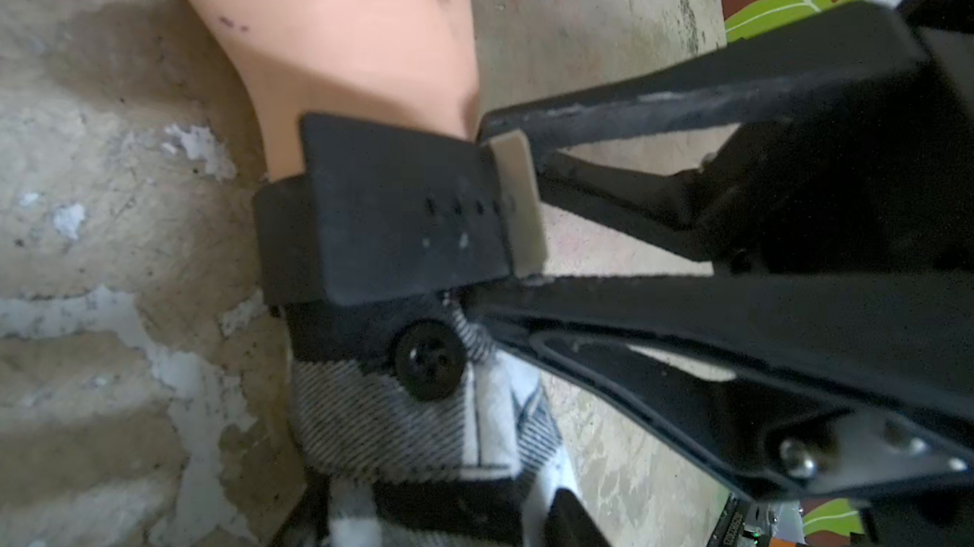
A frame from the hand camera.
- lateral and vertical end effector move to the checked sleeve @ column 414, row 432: Left by 5 mm, up by 25 mm
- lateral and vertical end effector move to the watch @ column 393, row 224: Left by 8 mm, up by 55 mm
